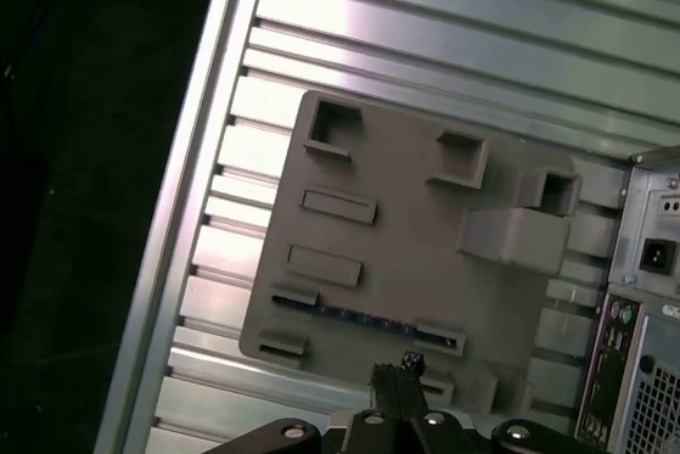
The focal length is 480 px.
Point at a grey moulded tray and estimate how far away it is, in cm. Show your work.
Pixel: (420, 227)
Edge pixels: (272, 219), (545, 285)
Size in the image = sqrt((545 - 272)**2 + (285 - 219)**2) = 281 px
True size ~ 21.5 cm
Depth = focal length * true size / size in the image = 480 * 21.5 / 281 = 36.7 cm
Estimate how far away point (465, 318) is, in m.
0.365
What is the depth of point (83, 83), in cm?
119.1
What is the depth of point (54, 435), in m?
1.154
